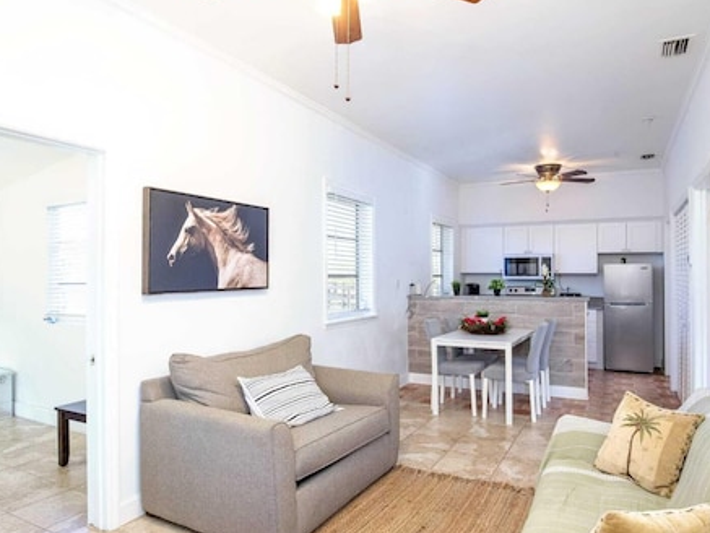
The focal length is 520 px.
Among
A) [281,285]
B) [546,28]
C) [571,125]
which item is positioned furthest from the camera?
[571,125]

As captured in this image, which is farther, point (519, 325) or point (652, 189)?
point (652, 189)

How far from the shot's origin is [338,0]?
1.96 meters

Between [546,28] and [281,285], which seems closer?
[546,28]

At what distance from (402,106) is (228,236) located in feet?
6.55

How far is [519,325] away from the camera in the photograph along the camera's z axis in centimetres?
576

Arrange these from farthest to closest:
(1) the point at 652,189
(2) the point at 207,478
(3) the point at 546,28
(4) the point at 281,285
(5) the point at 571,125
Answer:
(1) the point at 652,189, (5) the point at 571,125, (4) the point at 281,285, (3) the point at 546,28, (2) the point at 207,478

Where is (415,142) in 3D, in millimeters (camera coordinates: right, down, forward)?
(648, -1341, 5633)

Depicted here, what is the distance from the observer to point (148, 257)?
2.90 meters

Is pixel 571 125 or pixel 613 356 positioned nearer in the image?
pixel 571 125

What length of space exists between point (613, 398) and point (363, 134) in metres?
3.87

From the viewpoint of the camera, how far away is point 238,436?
2450 mm

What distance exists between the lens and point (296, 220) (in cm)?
422

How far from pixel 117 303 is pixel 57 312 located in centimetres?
224

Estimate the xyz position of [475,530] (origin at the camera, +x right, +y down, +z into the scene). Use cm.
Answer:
(62, 137, 270)

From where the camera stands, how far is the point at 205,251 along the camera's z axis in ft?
10.7

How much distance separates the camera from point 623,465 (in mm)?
2206

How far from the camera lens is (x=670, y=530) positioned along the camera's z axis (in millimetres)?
1235

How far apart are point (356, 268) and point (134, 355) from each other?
288 centimetres

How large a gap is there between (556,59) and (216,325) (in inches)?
113

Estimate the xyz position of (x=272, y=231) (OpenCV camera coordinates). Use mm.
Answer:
(-629, -264, 3946)

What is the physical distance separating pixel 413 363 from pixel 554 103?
3337 mm

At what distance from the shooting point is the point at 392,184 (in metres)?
5.91
